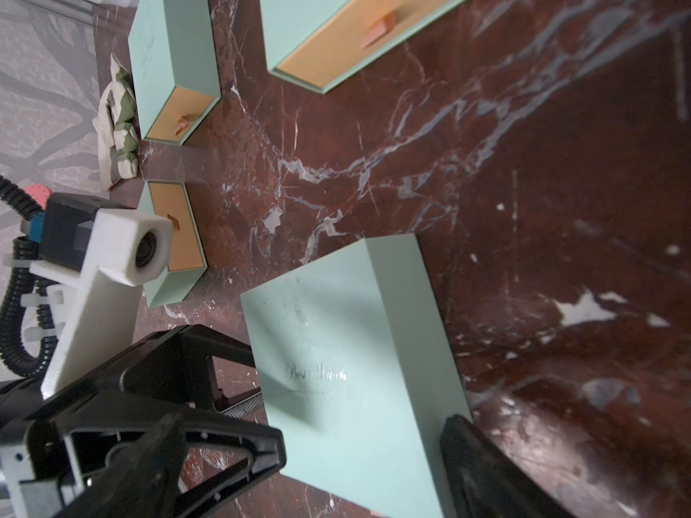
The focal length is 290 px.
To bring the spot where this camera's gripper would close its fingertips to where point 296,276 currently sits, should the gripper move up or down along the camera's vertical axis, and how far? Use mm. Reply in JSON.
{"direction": "up", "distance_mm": 44}

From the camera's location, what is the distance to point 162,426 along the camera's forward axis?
0.080 m

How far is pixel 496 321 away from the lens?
0.113 m

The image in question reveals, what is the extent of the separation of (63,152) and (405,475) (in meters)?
0.775

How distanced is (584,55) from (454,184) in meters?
0.046

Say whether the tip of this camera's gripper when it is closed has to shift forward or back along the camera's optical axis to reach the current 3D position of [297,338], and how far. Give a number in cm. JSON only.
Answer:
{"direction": "forward", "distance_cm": 3.5}

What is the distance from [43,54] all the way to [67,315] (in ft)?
2.254

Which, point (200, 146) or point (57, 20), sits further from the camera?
point (57, 20)

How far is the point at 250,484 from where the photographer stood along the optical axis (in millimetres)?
116

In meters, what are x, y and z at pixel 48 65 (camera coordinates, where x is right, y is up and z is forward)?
(-0.574, 0.349, 0.495)

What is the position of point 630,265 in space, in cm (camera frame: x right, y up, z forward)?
(7.7, -0.2, 9.1)

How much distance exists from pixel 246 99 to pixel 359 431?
20.1 centimetres

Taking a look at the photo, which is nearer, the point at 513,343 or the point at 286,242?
the point at 513,343

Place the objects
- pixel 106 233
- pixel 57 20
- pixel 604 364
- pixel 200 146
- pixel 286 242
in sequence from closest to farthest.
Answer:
pixel 604 364 → pixel 106 233 → pixel 286 242 → pixel 200 146 → pixel 57 20

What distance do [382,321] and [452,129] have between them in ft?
0.239

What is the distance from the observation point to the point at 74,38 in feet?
1.700

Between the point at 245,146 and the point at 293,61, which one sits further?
the point at 245,146

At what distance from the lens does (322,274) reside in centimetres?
11.5

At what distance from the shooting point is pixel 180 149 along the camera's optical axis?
0.922 ft

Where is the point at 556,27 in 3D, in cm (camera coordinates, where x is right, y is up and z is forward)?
(6.2, 6.4, 9.6)

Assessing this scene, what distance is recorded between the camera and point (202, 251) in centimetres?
26.3

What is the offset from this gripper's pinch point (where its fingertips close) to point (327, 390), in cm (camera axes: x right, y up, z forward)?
(0.4, 0.1, 2.5)

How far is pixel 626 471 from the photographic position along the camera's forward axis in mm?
96

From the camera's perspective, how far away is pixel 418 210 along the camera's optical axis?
0.128 m

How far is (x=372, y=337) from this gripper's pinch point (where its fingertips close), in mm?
34

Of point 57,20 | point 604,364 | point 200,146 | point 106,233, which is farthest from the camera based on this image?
point 57,20
